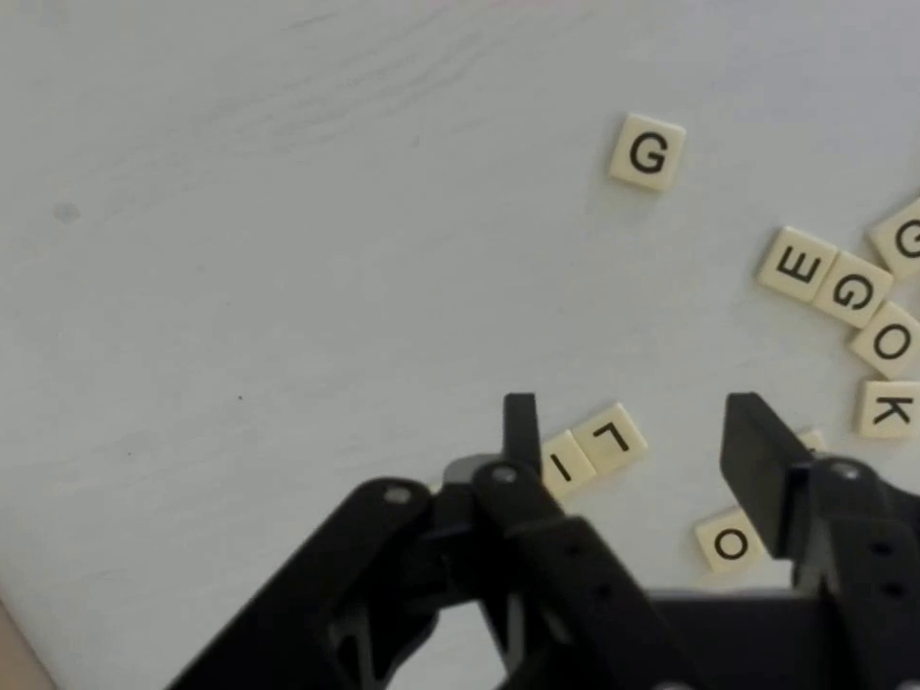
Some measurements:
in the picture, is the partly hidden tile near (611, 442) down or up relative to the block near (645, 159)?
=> down
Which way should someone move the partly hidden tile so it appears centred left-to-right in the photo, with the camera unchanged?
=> left
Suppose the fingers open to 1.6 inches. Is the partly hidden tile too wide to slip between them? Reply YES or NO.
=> NO
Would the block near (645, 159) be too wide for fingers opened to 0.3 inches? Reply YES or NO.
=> YES
